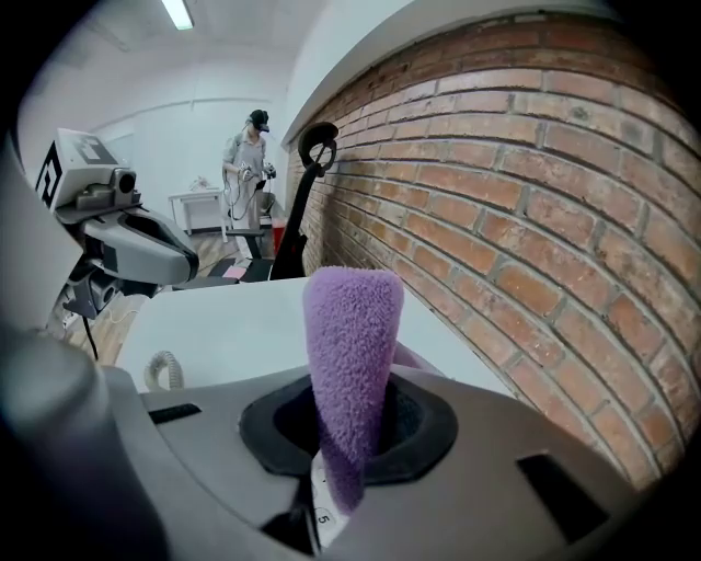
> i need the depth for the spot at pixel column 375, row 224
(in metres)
Looks like 0.512 m.
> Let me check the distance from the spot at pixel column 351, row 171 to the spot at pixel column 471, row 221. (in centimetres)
Around 52.8 cm.
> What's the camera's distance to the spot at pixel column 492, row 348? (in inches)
9.3 in.
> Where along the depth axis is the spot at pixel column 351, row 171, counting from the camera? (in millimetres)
Approximately 603 mm.
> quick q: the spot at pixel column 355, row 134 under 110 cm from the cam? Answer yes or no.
Yes.
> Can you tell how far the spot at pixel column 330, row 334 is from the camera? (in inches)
It's roughly 2.5 in from the lens.
